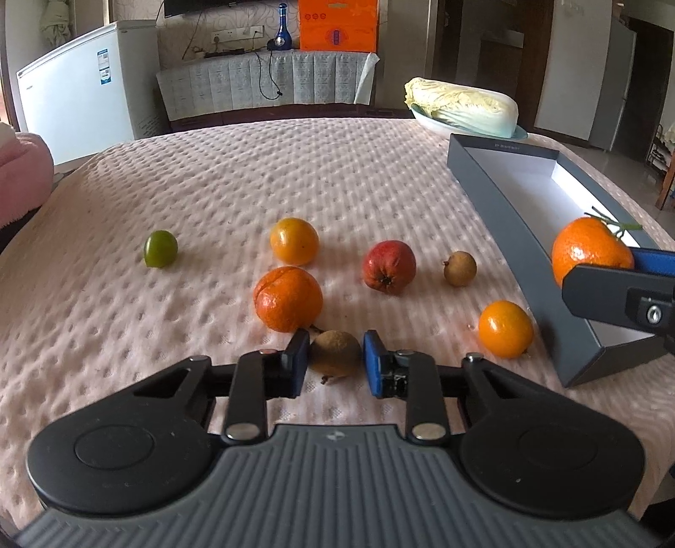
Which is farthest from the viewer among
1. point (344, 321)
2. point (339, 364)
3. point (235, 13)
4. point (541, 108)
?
point (541, 108)

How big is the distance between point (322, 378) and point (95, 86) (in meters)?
1.87

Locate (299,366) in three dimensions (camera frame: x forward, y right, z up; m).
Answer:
(0.121, -0.015, -0.041)

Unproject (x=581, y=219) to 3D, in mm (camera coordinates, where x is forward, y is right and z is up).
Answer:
(98, 99, 18)

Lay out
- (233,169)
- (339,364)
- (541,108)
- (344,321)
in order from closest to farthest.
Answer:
1. (339,364)
2. (344,321)
3. (233,169)
4. (541,108)

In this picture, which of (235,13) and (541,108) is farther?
(541,108)

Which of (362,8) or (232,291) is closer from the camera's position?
(232,291)

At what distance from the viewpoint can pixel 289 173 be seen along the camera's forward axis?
1.111 ft

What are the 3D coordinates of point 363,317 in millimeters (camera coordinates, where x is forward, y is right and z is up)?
(192, 16, -33)

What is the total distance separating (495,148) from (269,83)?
151.9cm

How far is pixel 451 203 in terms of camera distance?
29.7 cm

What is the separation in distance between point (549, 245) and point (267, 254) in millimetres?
249

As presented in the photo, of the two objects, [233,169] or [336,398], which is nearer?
[336,398]

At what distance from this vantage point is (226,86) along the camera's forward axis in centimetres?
146.8

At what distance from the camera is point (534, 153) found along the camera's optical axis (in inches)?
13.67

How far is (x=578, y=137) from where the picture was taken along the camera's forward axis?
2208 mm

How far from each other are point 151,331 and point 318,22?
1.72 meters

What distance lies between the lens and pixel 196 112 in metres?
1.55

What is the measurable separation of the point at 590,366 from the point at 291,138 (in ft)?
1.41

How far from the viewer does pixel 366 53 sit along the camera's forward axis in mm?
1408

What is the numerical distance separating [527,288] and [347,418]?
154 millimetres

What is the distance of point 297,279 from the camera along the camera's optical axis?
0.569ft

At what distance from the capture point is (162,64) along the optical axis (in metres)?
1.59
